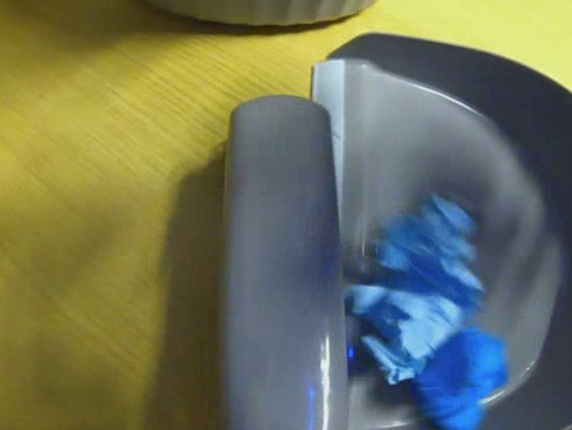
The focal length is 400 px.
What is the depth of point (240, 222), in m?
0.11
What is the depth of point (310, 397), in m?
0.10
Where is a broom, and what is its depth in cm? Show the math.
Pixel: (279, 291)
Edges: (223, 410), (343, 406)
Size in the image = √((343 − 223)² + (410 − 406)²) = 120 px
Physical size ≈ 3.2 cm
Depth = focal length × physical size / size in the image = 400 × 3.2 / 120 = 10.7 cm
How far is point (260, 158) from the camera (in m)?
0.12
